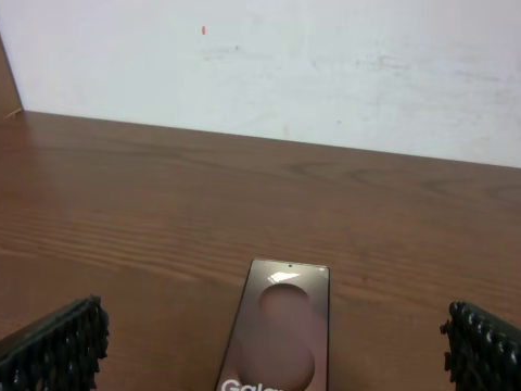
Measured at the fingertips, my distance to the phone at x=280, y=325 is 8.0in.
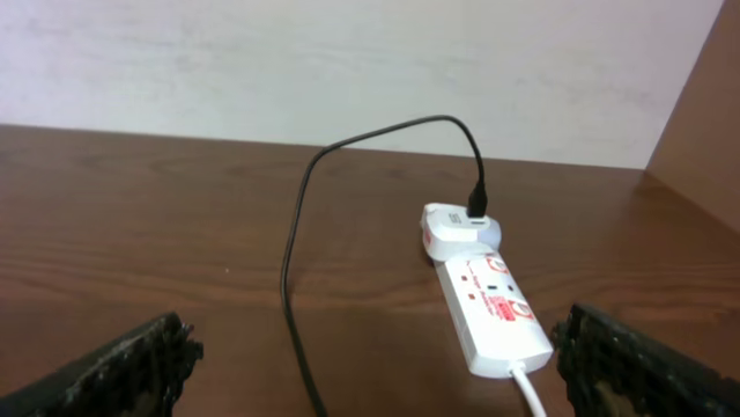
Measured at the fingertips, my distance to the socket at x=491, y=307 is 9.3in.
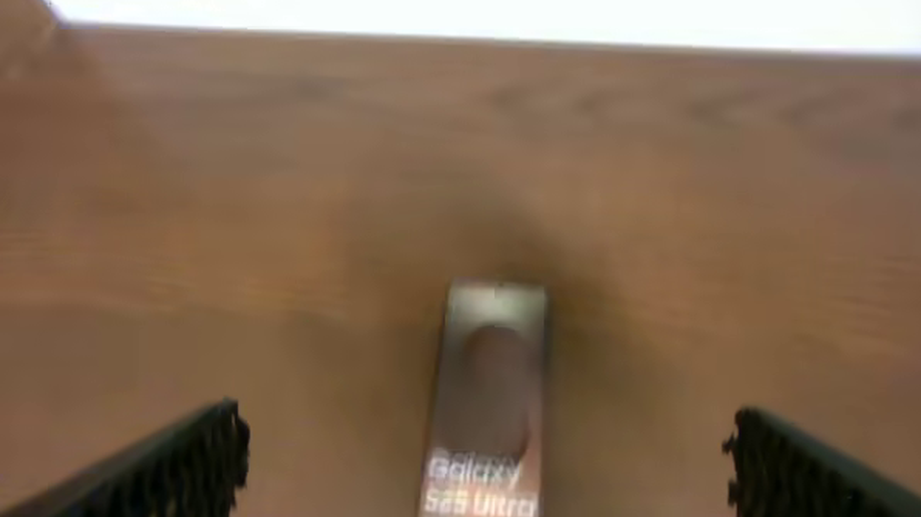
Measured at the fingertips, my distance to the phone at x=492, y=397 is 10.2in.
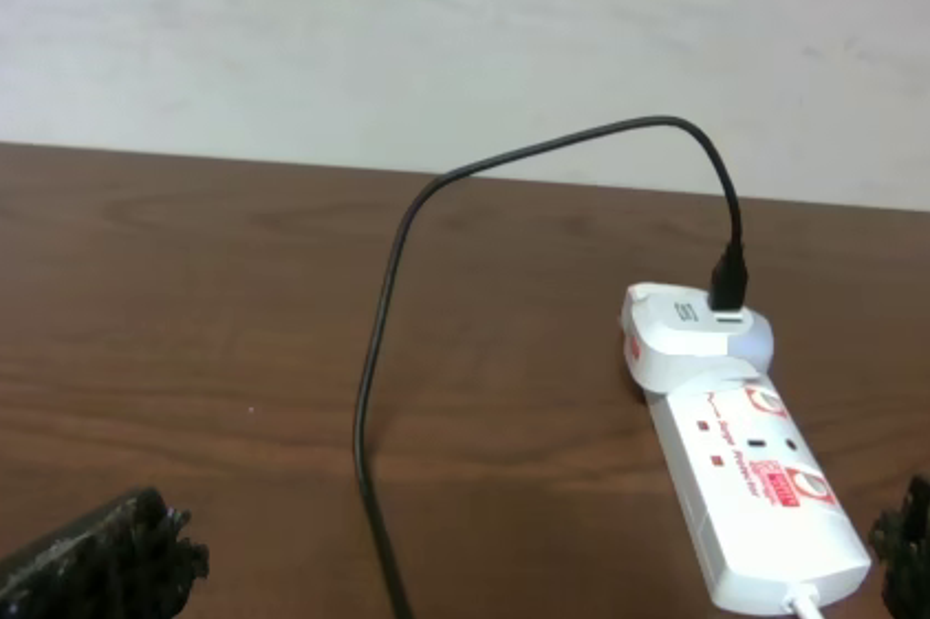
Measured at the fingertips, my distance to the socket at x=748, y=457 is 9.8in.
